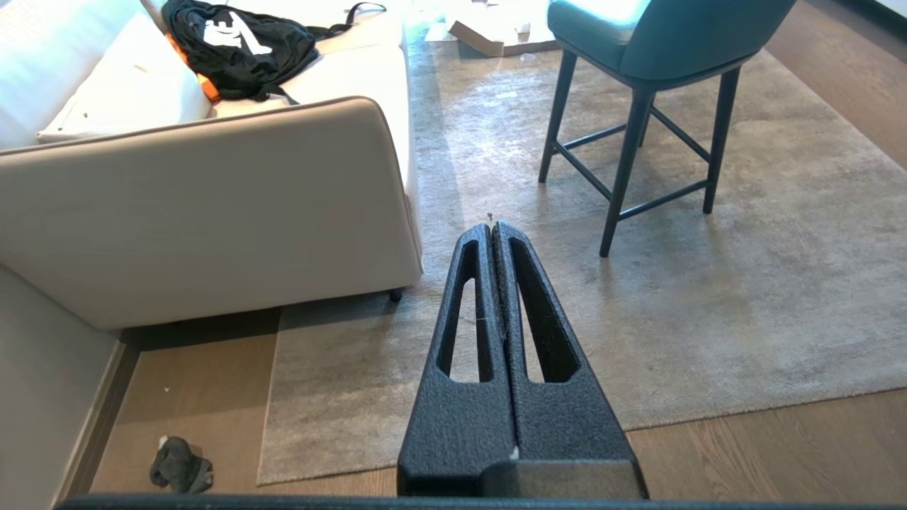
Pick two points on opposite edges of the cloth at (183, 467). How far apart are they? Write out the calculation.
Physical span ≈ 13.4 cm
Edges: (155, 457), (213, 478)
Span in pixels = √((213 - 155)² + (478 - 457)²) = 62 px
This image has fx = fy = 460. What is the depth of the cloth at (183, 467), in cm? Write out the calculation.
Depth = focal length · physical span / span in pixels = 460 · 13.4 / 62 = 99.4 cm
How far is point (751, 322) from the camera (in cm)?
115.9
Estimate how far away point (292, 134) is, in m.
0.779
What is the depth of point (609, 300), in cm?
123.4
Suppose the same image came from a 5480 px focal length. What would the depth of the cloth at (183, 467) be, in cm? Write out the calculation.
Depth = focal length · physical span / span in pixels = 5480 · 13.4 / 62 = 1184.4 cm
